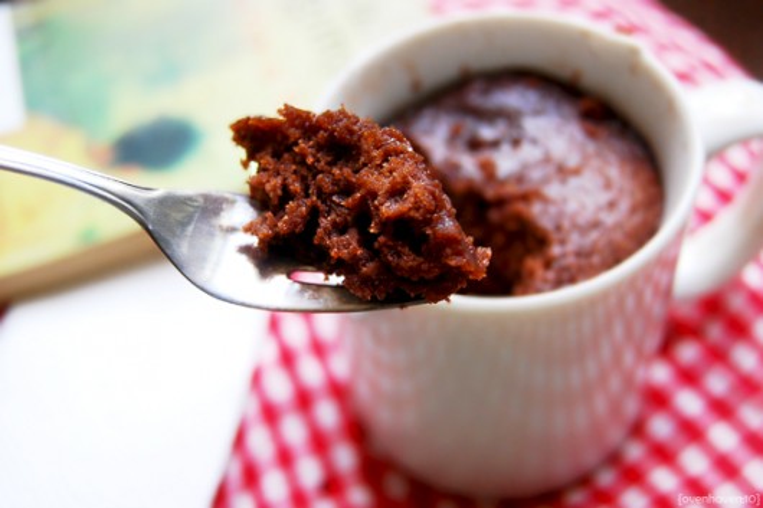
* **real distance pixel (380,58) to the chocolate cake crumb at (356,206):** 3.7 inches
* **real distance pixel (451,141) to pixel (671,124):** 2.2 inches
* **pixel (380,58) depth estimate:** 13.2 inches
